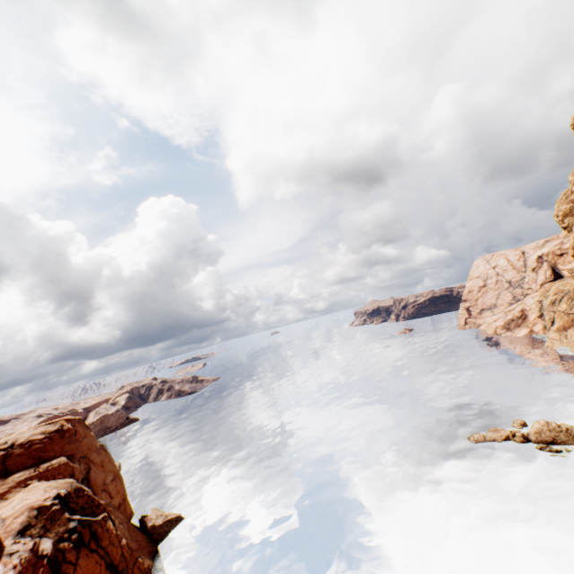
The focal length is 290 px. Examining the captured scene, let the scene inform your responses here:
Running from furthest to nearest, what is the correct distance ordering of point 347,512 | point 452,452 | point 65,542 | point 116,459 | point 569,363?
point 116,459 → point 569,363 → point 452,452 → point 347,512 → point 65,542

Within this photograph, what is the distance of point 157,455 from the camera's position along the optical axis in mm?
72777

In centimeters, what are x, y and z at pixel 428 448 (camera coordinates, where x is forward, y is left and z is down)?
(4575, -2255, 2580)

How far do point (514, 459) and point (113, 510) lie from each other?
2141 inches

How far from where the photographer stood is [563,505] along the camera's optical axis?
98.3ft

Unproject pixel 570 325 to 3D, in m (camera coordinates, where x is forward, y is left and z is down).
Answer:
(71.54, -70.56, 9.67)

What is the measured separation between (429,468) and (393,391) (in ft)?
108

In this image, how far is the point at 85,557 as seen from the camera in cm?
2496

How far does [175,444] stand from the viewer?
7690cm

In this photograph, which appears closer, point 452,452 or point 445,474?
point 445,474

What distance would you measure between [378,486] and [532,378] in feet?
145

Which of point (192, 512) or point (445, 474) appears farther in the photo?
point (192, 512)

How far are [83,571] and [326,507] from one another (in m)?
27.4

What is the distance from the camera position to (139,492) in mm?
56563

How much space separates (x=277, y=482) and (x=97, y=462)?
2943 cm

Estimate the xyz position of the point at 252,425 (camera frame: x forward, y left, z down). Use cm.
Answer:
(7635, 919, 3684)

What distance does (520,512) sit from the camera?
100.0 feet

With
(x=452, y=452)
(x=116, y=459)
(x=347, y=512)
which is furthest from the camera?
(x=116, y=459)

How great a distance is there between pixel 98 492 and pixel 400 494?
44007mm

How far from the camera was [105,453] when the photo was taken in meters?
49.9

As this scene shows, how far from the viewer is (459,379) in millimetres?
69884

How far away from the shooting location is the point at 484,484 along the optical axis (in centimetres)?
3547

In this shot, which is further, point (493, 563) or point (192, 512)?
point (192, 512)
